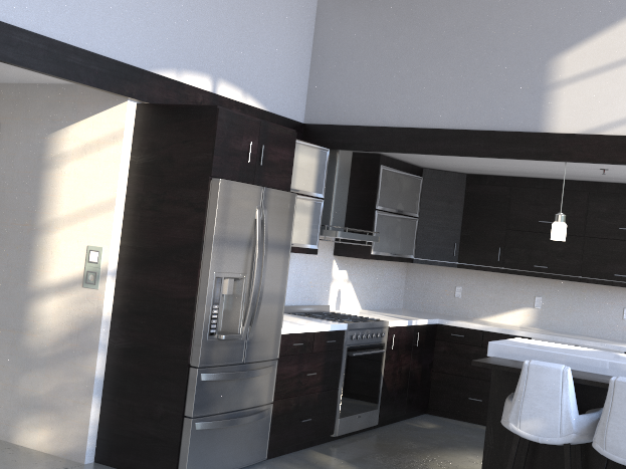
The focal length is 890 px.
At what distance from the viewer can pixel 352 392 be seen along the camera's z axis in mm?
6826

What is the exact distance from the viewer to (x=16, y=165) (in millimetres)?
5832

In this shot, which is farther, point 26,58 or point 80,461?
point 80,461

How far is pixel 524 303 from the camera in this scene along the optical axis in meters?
8.48

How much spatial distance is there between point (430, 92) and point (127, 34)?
2351mm

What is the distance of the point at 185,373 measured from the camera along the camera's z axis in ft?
16.9

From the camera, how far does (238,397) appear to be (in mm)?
5467

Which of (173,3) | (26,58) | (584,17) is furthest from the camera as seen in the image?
(584,17)

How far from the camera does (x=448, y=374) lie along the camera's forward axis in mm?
8128

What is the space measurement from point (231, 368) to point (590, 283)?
164 inches

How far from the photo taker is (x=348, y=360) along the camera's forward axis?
6718 millimetres

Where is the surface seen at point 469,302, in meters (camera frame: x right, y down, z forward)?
(1.55, 0.67, 8.75)

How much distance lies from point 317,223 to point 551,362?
6.99 ft

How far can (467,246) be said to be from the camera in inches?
333

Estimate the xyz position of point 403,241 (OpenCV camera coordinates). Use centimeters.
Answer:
(83, 6, 813)

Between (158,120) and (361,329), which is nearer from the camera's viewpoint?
(158,120)

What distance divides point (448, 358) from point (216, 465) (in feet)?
10.9

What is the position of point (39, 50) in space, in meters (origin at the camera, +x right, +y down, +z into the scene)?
(-1.44, -0.97, 4.73)

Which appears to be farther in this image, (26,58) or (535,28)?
(535,28)

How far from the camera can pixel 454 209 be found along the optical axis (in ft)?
27.8

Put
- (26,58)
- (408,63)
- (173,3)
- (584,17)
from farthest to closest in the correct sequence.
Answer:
(408,63) → (584,17) → (173,3) → (26,58)

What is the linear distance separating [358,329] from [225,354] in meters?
1.75

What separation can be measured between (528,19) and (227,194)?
103 inches
